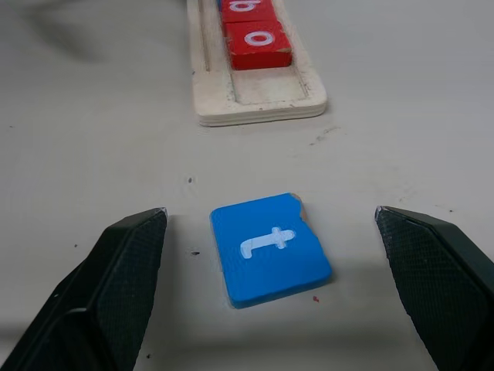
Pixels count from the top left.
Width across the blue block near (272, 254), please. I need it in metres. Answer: 0.029 m
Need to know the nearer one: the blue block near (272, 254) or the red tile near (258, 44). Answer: the blue block
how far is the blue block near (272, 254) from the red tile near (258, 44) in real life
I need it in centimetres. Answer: 10.7 cm
